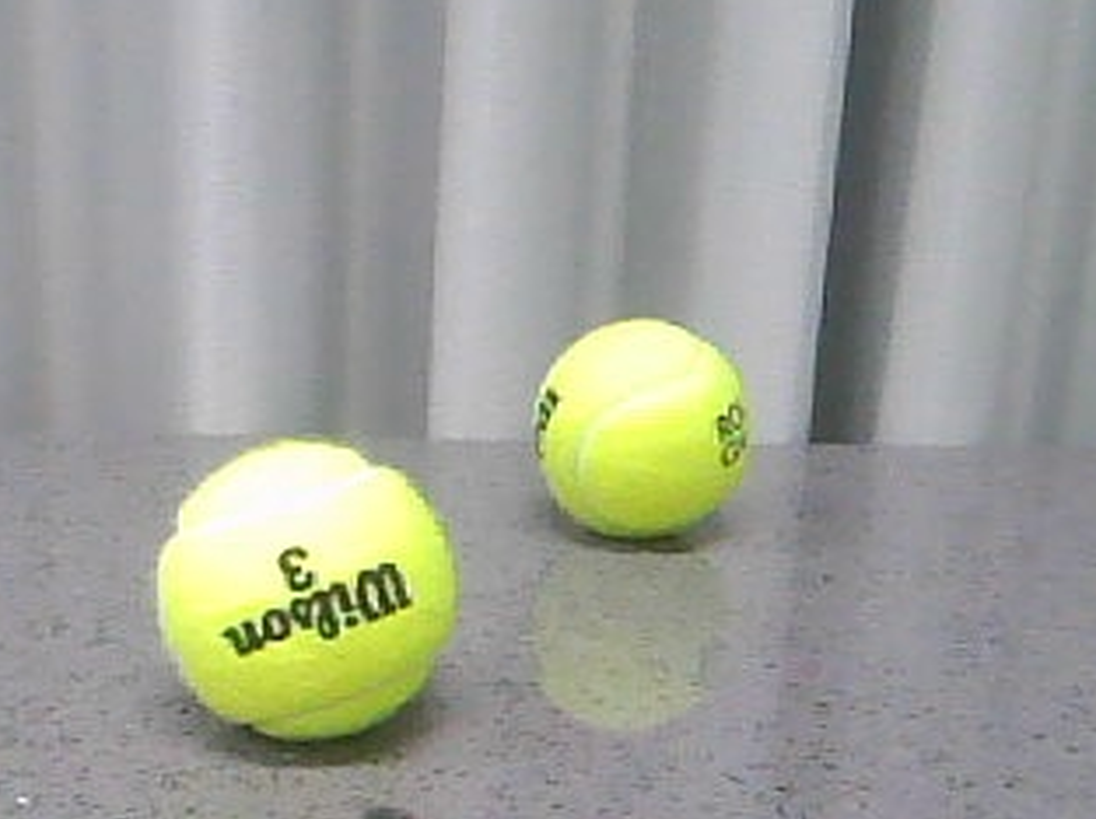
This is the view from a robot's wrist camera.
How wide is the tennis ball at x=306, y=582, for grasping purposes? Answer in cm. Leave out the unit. 6.6
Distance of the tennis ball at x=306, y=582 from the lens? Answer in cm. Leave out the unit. 36.5
